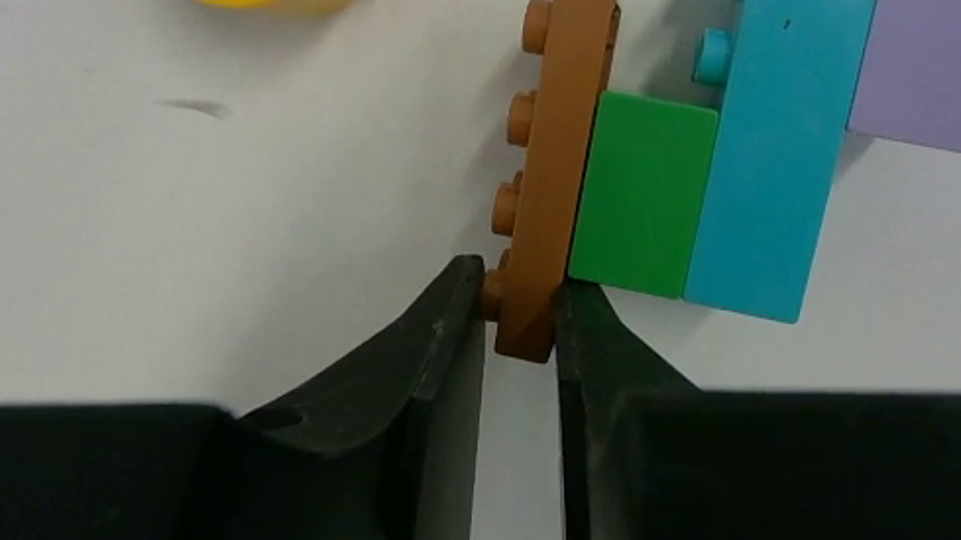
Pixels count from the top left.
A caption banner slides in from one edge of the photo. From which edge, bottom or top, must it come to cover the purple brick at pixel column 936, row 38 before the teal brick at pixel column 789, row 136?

top

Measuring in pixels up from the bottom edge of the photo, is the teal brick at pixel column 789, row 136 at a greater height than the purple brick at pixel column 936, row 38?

no

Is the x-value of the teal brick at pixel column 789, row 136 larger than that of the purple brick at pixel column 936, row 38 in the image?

no

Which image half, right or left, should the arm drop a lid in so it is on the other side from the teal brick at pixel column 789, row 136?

left

